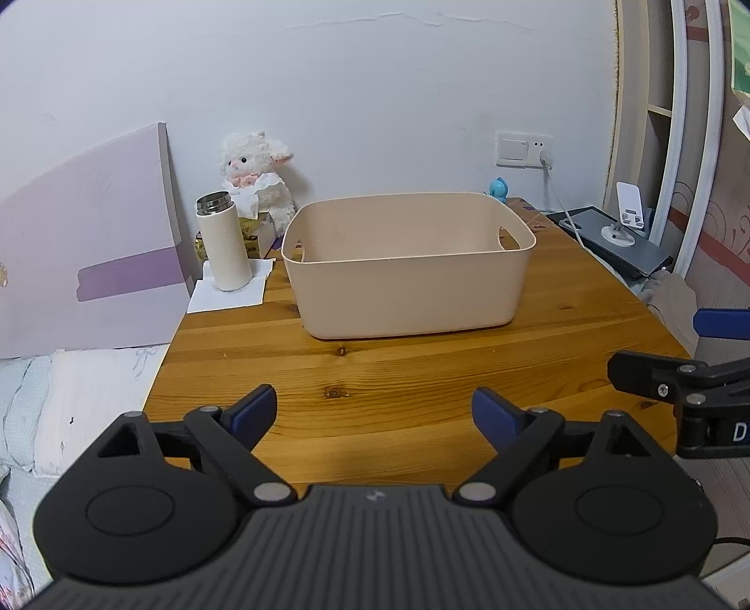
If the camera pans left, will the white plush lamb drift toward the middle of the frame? Yes
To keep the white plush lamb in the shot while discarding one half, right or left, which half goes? Right
